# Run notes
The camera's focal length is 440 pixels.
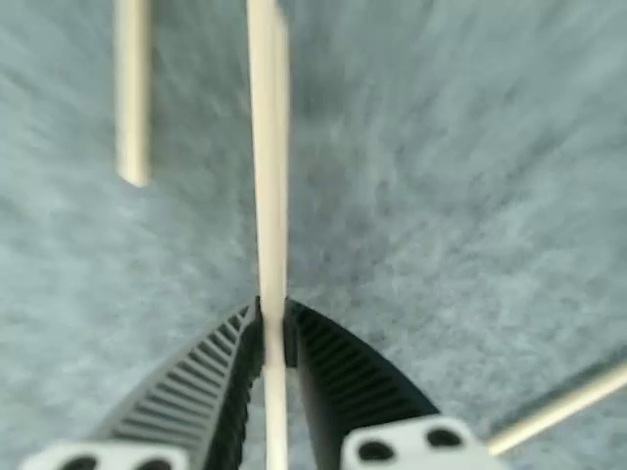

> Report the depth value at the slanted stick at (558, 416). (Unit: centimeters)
16.0 cm.
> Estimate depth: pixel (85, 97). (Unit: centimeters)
12.5 cm.
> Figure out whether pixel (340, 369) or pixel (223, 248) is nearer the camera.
Pixel (340, 369).
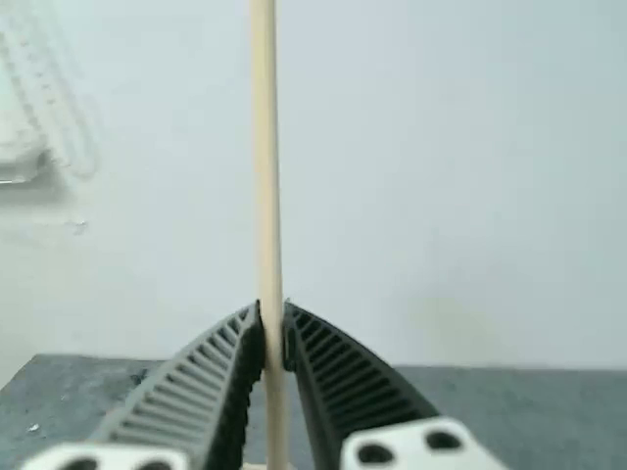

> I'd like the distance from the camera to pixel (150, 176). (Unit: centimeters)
42.6 cm.
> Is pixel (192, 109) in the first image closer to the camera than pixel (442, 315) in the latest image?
Yes.
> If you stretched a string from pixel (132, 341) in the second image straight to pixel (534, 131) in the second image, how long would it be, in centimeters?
46.9 cm.
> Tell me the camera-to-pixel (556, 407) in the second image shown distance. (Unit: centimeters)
41.6 cm.
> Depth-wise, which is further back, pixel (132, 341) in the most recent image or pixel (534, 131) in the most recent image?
Pixel (132, 341) in the most recent image.
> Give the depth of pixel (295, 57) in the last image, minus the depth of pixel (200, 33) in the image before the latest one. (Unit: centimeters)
24.7 cm.
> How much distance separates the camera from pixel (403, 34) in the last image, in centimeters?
34.8 cm.
